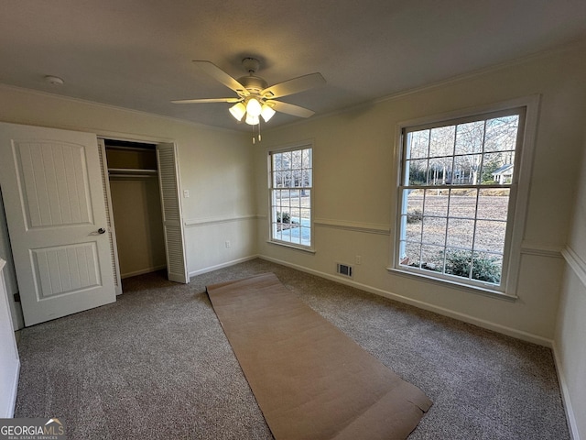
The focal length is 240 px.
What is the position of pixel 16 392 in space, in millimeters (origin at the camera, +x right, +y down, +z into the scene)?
(-1822, 1135, 1563)

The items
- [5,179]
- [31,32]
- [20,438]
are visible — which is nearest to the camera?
[20,438]

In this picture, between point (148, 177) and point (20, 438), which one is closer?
point (20, 438)

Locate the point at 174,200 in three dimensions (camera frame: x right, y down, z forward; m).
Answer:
(-1.67, -0.28, 3.36)

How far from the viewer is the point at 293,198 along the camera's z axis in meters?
3.96

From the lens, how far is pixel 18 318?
7.70 feet

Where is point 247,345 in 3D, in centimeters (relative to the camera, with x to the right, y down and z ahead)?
(-40, 109, 208)

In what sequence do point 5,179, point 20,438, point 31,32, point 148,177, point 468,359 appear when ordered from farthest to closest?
point 148,177 → point 5,179 → point 468,359 → point 31,32 → point 20,438

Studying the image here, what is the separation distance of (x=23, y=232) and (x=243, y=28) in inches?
111

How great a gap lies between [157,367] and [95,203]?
2.04 m

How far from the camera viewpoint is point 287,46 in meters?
1.71

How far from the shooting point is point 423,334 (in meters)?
2.20

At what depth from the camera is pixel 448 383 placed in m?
1.65

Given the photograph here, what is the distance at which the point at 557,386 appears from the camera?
1.60 metres

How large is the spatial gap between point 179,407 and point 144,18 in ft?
7.79

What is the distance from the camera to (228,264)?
4.21 metres

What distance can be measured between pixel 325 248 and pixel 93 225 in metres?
2.93

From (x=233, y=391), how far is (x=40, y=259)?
247 cm

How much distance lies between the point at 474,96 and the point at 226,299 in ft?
10.9

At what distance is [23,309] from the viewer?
2357 millimetres

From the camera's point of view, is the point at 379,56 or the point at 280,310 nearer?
the point at 379,56

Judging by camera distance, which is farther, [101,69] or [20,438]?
[101,69]

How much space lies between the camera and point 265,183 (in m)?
4.29
